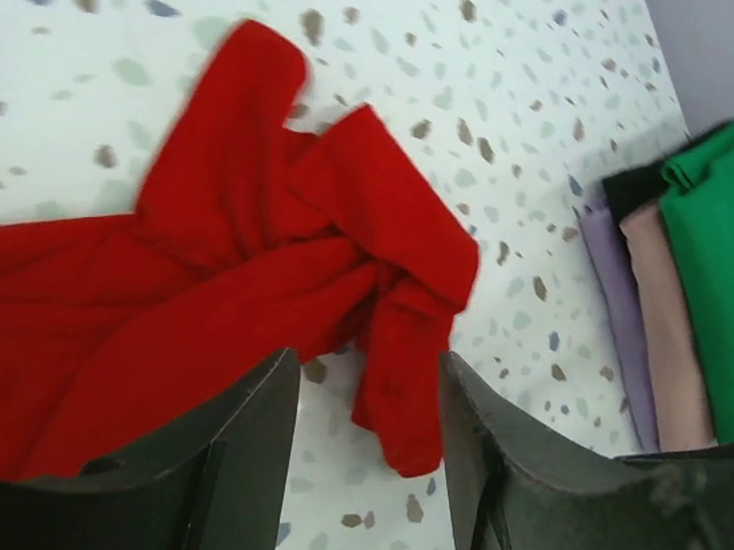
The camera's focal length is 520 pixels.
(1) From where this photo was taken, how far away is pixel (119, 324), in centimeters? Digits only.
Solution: 25.3
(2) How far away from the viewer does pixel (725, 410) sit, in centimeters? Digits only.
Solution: 40.3
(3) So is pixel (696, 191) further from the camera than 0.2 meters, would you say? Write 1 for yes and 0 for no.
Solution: 1
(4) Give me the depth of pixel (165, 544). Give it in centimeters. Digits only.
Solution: 6.2
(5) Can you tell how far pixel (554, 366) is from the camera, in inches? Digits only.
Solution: 16.3
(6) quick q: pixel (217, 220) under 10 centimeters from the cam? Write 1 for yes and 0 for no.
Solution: 0
